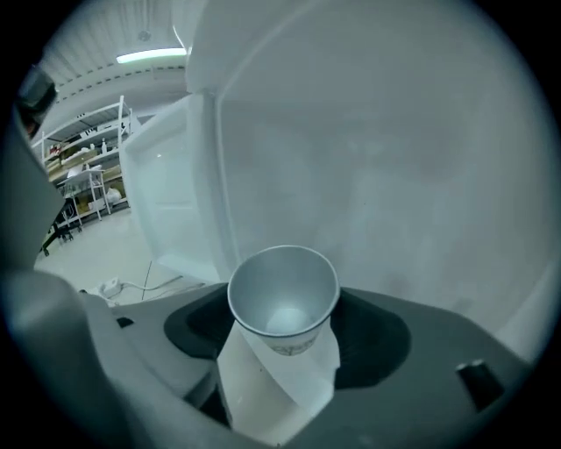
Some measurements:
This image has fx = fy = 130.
Estimate depth: the surface at x=163, y=271. In cm, please. Use a full sentence.

The z-distance from the camera to the surface at x=163, y=271 is 25.1 cm.

Find the distance between the surface at x=385, y=197 and the camera. In cm, please. Use a full sentence.

The distance between the lens and the surface at x=385, y=197 is 15.6 cm.

From the surface at x=162, y=268, how far is the surface at x=385, y=197 in cm? Use a full sentence.

As the crow flies, the surface at x=162, y=268 to the surface at x=385, y=197 is 47.1 cm.

Which one is more in the foreground, the surface at x=339, y=241 or the surface at x=206, y=283? Use a full sentence.

Of the surface at x=339, y=241 and the surface at x=206, y=283, nearest the camera position is the surface at x=339, y=241.

camera to the surface at x=195, y=267 distance pls
In cm, please. Use a full sentence.

Seen from the camera, the surface at x=195, y=267 lies at a depth of 22.2 cm.

In terms of distance from the camera, does the surface at x=311, y=153 exceed the surface at x=162, y=268?

No.

Can you estimate how far the surface at x=195, y=267 is from the surface at x=311, y=153 in cm? Use a full sentence.

The segment joining the surface at x=311, y=153 and the surface at x=195, y=267 has a length of 27.8 cm.

